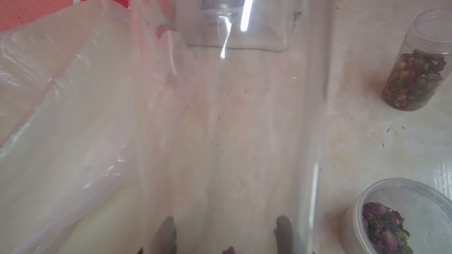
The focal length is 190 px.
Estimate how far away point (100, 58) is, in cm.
13.3
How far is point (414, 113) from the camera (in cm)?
27.7
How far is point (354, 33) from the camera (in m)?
0.383
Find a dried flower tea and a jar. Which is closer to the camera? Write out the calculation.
Dried flower tea: pixel (414, 78), depth ≈ 24.1 cm
Jar: pixel (445, 28), depth ≈ 20.3 cm
Depths: 20.3 < 24.1
Closer: jar
